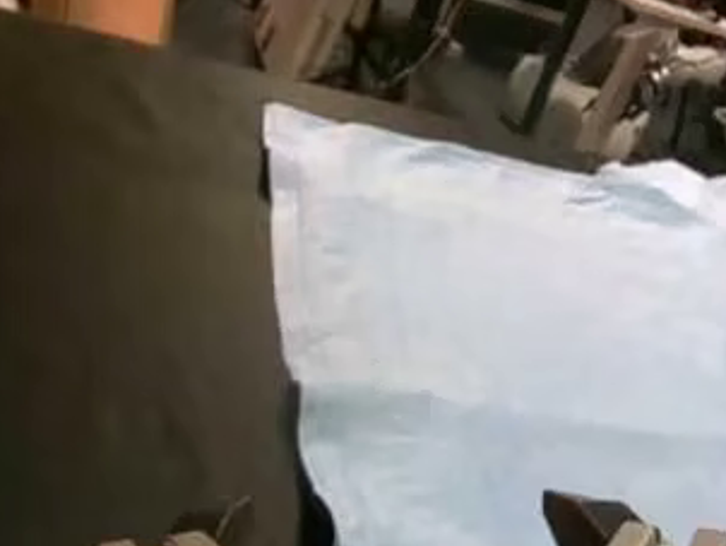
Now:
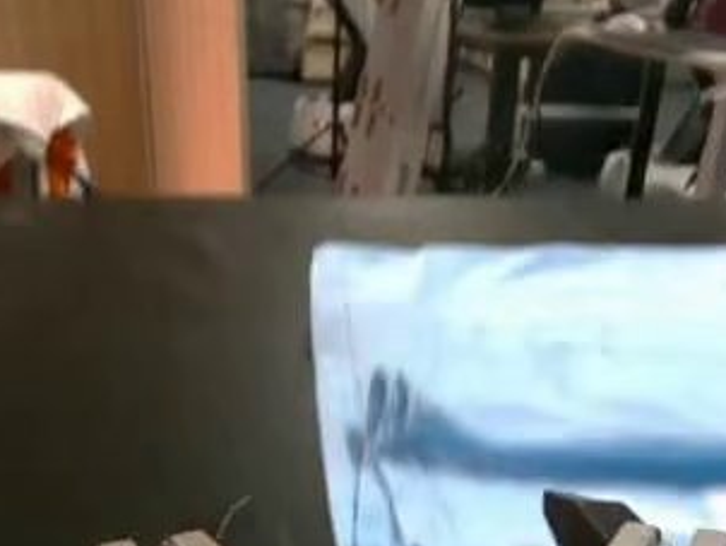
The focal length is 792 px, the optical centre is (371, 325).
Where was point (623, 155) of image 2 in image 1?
[538, 59]
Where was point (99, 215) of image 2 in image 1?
[44, 38]
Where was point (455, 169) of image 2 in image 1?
[378, 31]
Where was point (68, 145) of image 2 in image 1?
out of view
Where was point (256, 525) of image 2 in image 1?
[168, 346]
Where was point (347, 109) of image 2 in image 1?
out of view
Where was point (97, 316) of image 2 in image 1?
[44, 146]
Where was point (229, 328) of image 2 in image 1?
[158, 182]
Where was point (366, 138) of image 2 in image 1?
out of view
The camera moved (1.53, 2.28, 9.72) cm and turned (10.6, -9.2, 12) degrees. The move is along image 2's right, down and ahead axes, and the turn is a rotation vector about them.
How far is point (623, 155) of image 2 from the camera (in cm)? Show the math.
Match in image 1: (538, 59)
Lens distortion: small
Without the rotation = (538, 59) rotated by (-10.6, 9.2, -12) degrees = (620, 164)
Parallax in y = 164 − 155 = 9 px, too small to triangulate
Estimated depth ≈ 309.3 cm
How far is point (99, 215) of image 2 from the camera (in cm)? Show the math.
Match in image 1: (44, 38)
Lens distortion: small
Without the rotation = (44, 38) rotated by (-10.6, 9.2, -12) degrees = (161, 259)
Parallax in x = 161 − 99 = 62 px
Pixels from centre = 161 − 371 = -210 px
Depth = (focal length × move right − pixels from centre × move ahead) / parallax = (792 × 1.53 − (-210) × 9.72) / 62 = (1211.76 − (-2041.2)) / 62 = 3252.96 / 62 = 52.5 cm
